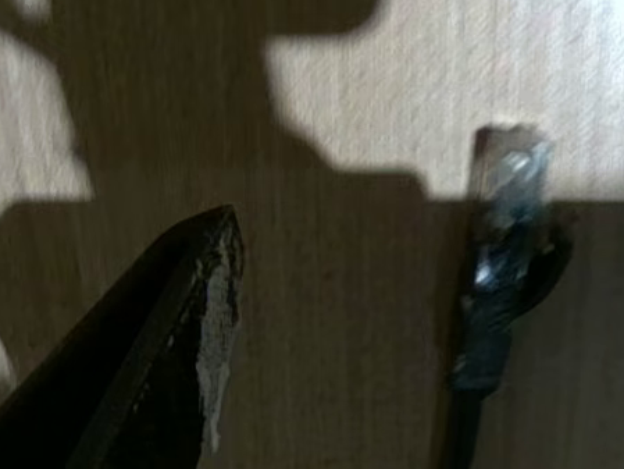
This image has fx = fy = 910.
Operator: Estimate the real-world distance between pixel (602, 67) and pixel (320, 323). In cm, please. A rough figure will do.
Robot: 7 cm
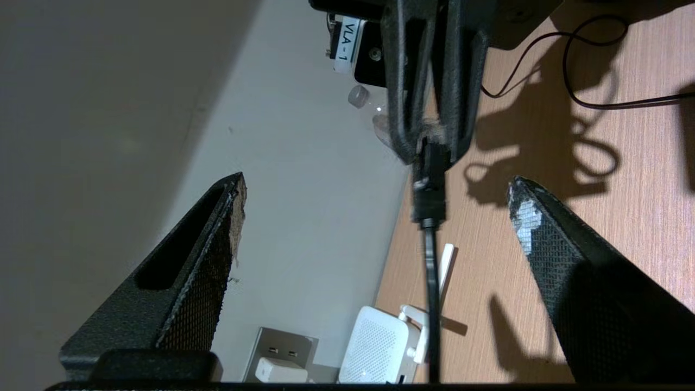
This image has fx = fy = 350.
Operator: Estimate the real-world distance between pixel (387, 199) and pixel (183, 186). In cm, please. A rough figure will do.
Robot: 33 cm
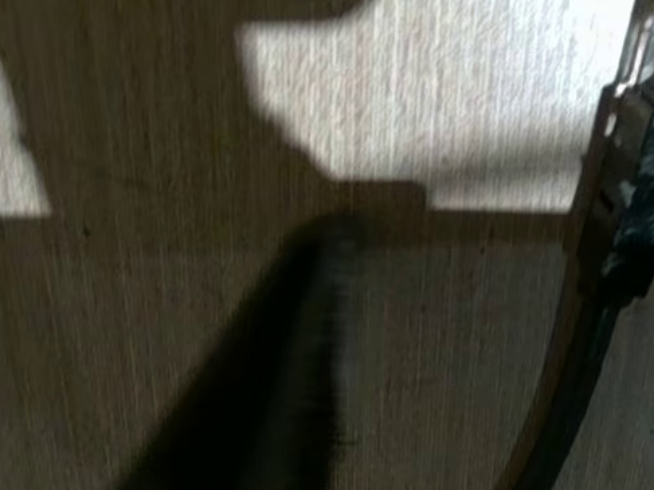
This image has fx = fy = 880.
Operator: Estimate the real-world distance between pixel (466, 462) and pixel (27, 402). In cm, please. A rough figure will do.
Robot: 8 cm
